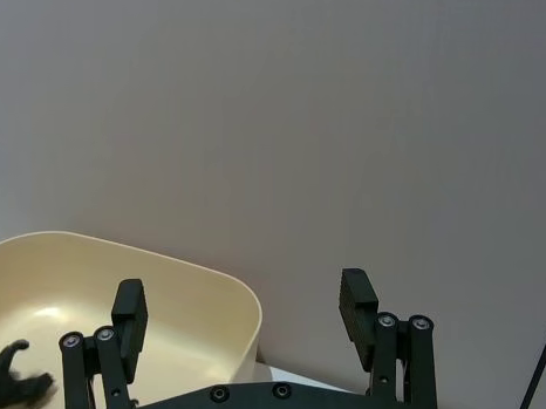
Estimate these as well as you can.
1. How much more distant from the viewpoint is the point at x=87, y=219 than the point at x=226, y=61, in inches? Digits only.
3.8
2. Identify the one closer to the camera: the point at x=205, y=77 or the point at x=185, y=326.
point at x=205, y=77
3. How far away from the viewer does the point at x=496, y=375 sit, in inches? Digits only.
13.8
